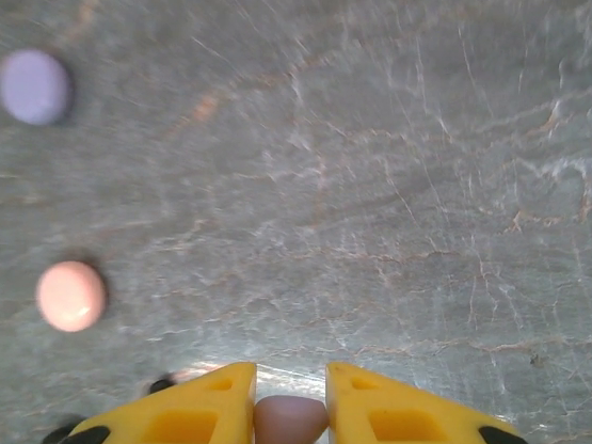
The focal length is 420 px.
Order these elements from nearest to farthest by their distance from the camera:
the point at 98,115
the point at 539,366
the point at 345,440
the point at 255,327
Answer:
1. the point at 345,440
2. the point at 539,366
3. the point at 255,327
4. the point at 98,115

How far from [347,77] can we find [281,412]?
0.196m

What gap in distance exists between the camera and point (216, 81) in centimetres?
25.9

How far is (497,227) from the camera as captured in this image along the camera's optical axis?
0.221 meters

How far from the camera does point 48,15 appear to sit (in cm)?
29.1

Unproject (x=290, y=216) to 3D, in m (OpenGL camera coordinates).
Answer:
(-0.003, 0.004, -0.253)

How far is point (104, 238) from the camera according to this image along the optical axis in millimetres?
293

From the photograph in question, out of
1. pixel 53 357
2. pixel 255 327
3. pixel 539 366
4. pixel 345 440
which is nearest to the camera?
pixel 345 440

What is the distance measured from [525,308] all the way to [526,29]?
0.471 ft

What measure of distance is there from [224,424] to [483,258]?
0.640ft

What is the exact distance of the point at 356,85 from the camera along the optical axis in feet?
0.772

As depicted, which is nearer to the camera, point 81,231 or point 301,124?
point 301,124

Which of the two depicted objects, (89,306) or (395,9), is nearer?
(395,9)

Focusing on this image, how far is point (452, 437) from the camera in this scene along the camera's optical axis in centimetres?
6.1

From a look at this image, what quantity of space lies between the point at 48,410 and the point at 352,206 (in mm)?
287

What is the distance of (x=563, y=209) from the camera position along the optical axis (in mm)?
211

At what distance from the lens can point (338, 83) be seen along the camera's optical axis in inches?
9.37

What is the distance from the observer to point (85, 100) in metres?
0.287

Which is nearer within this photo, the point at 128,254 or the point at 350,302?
the point at 350,302

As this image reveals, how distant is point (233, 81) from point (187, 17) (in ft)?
0.171

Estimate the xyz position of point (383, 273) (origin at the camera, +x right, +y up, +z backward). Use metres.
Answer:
(0.050, -0.030, -0.240)

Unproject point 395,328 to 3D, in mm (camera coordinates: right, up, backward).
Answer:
(57, -61, -240)

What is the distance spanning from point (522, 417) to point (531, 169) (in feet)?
0.439
